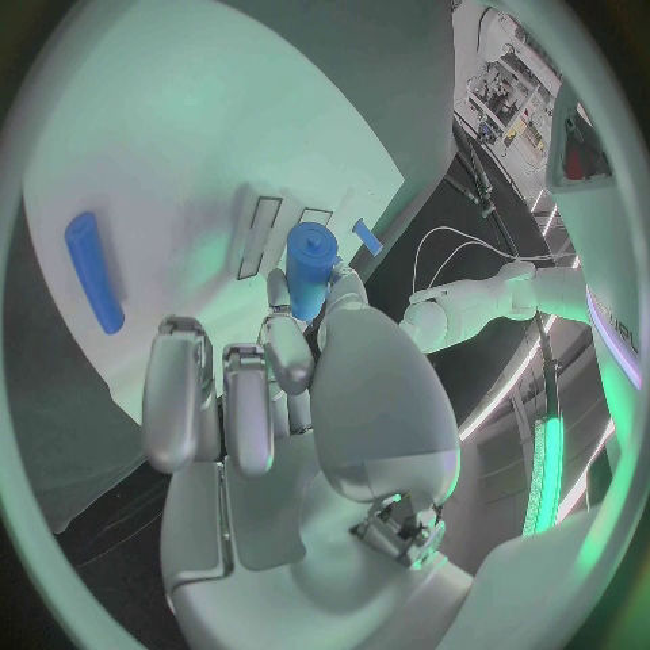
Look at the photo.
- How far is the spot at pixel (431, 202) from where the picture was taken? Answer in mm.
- around 553 mm
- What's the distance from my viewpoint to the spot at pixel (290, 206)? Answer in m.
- around 0.110 m
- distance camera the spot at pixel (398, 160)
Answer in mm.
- around 193 mm
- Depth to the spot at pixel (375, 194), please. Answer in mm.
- around 217 mm
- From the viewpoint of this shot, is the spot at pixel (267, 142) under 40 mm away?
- no
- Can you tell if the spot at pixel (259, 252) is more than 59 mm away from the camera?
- yes
